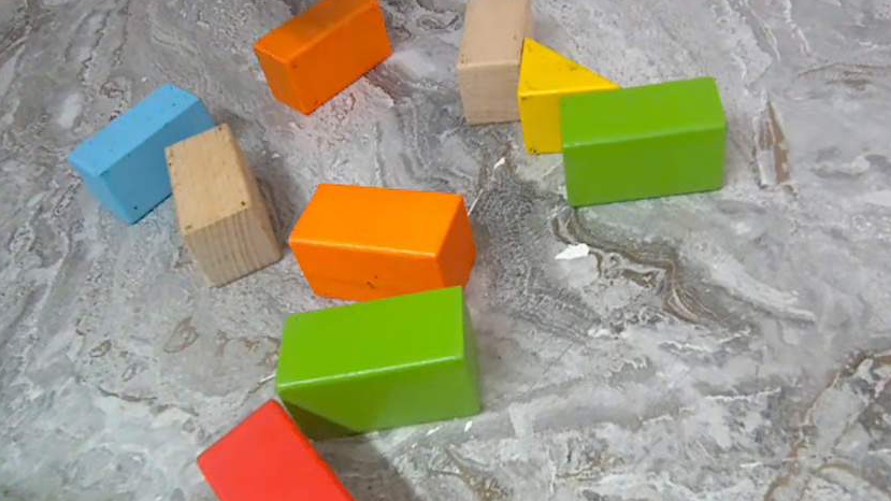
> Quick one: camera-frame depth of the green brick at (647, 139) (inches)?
10.4 in
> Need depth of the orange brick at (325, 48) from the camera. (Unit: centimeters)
34.9 cm
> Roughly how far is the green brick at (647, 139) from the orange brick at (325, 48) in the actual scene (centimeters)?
17.5 cm
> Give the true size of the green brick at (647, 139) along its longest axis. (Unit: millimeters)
60 mm
